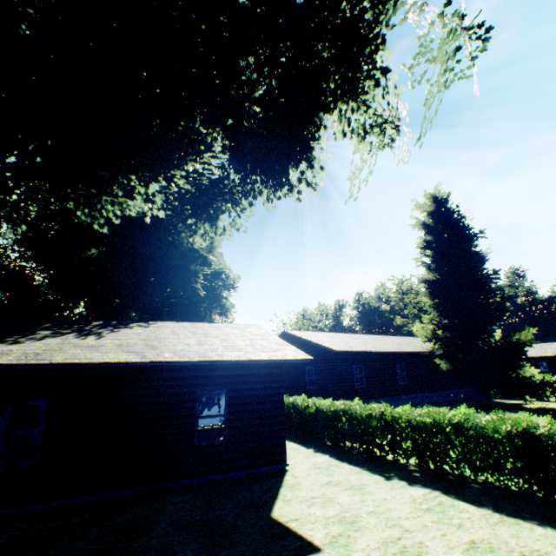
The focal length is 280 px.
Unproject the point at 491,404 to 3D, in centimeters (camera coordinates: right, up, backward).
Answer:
(1732, -1027, -2258)

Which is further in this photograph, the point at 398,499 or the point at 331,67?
the point at 331,67

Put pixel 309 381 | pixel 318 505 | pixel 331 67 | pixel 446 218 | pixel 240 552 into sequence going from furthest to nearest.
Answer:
pixel 309 381, pixel 446 218, pixel 331 67, pixel 318 505, pixel 240 552

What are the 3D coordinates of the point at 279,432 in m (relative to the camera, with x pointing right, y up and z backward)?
(0.05, -5.43, -9.78)

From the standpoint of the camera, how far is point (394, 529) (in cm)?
571

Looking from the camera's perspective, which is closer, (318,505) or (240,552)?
(240,552)

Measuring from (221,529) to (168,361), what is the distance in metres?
4.13

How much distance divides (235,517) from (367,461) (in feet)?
18.5

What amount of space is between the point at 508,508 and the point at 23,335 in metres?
14.5

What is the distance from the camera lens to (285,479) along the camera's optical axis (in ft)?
28.5

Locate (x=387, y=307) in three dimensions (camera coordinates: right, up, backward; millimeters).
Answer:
(22965, -6263, -58094)

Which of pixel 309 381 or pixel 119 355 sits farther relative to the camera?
pixel 309 381

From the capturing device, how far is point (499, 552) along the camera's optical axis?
4895mm

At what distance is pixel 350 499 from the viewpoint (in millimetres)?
7156

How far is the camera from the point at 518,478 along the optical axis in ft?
21.9

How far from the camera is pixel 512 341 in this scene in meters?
22.1

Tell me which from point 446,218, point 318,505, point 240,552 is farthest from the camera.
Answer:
point 446,218

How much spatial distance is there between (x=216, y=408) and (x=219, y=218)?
44.9ft

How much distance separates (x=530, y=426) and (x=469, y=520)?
274 cm

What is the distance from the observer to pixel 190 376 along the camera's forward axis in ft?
30.6

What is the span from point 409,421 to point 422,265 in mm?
20594

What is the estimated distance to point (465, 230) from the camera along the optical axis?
2578 centimetres

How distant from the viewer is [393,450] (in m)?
9.62
